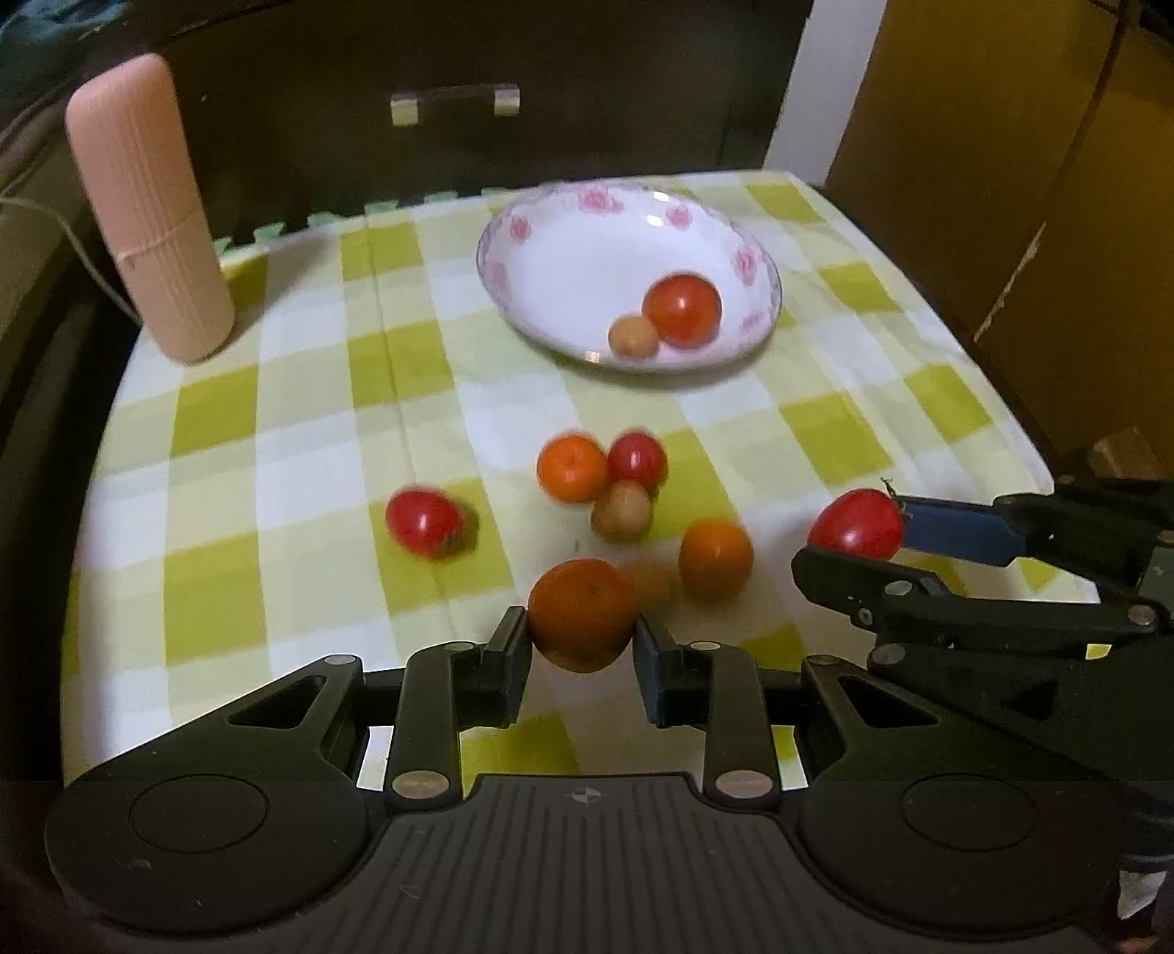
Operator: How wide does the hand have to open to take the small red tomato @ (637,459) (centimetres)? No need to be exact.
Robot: About 3 cm across.
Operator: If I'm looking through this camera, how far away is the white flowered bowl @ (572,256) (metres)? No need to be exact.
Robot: The white flowered bowl @ (572,256) sits about 0.33 m away.
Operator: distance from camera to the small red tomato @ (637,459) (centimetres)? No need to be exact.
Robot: I'd say 24 cm.
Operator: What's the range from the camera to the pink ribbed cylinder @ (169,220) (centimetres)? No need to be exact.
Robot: About 19 cm.
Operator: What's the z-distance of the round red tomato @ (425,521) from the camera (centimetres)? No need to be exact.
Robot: Approximately 21 cm.
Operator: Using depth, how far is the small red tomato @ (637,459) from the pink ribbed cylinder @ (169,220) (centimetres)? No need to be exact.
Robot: 26 cm
